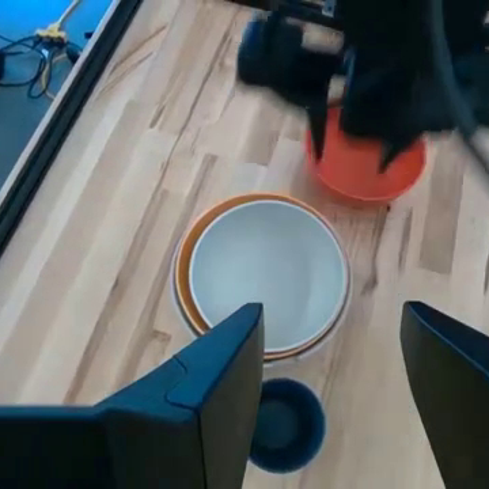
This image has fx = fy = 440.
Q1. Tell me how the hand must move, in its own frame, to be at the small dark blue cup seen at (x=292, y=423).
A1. Left by 0.2 cm, down by 22.7 cm, forward by 22.3 cm.

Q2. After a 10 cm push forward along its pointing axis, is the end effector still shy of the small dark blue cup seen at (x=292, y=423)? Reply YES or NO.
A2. YES.

